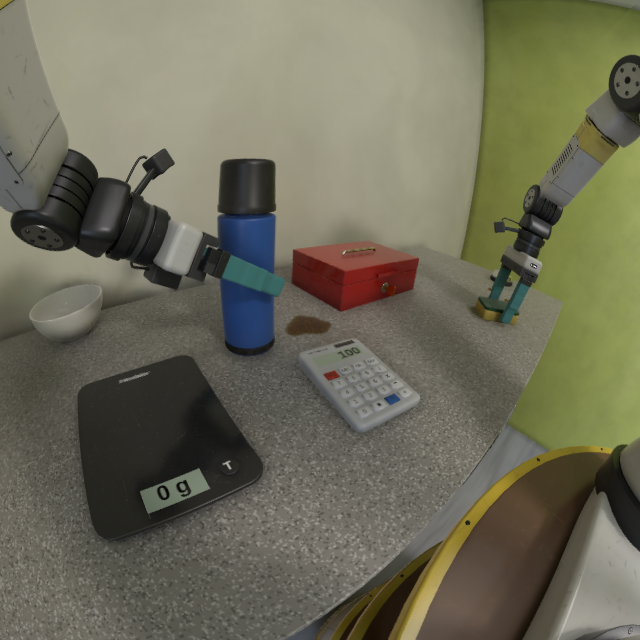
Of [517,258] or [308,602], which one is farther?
[517,258]

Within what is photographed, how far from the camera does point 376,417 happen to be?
11.97 inches

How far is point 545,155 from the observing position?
934mm

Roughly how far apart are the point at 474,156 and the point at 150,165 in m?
1.527

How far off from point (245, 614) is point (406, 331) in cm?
47.4

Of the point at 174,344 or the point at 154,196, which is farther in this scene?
the point at 154,196

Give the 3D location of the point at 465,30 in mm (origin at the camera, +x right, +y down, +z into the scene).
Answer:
(696, -1385, 763)

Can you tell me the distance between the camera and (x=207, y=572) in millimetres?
150

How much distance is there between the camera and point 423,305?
0.617m

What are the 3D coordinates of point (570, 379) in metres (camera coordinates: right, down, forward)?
(1.302, 0.309, 1.096)

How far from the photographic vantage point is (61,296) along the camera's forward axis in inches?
15.96

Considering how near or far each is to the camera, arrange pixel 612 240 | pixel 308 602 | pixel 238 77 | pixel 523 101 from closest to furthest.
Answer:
pixel 308 602
pixel 238 77
pixel 612 240
pixel 523 101

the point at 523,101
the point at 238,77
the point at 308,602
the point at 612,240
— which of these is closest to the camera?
the point at 308,602

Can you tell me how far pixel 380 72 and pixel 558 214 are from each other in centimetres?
67.0

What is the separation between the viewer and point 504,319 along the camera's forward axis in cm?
54.3

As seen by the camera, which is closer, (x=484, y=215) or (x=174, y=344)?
(x=174, y=344)

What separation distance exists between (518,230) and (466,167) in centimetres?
92.7

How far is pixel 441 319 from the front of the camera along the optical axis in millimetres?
562

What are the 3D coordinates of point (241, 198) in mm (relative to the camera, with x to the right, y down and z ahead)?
(-89, -138, 303)

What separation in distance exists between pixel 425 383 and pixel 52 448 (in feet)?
1.583

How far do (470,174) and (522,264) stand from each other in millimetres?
1038

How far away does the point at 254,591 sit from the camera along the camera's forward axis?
0.469 feet

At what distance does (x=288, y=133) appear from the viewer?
0.604m
